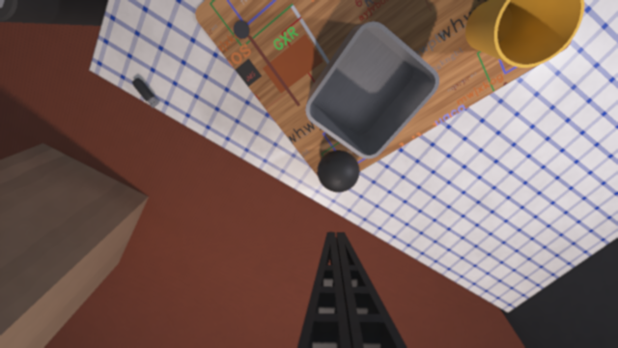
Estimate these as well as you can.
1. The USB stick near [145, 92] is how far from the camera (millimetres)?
428mm.
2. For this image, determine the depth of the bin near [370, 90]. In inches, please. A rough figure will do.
Roughly 16in from the viewpoint.
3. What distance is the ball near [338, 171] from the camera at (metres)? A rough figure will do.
About 0.41m from the camera.
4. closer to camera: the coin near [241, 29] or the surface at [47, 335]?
The coin near [241, 29], by the look of it.
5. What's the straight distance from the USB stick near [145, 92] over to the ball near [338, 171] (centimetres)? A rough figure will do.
Straight line: 31cm.
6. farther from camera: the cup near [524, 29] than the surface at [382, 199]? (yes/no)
No.
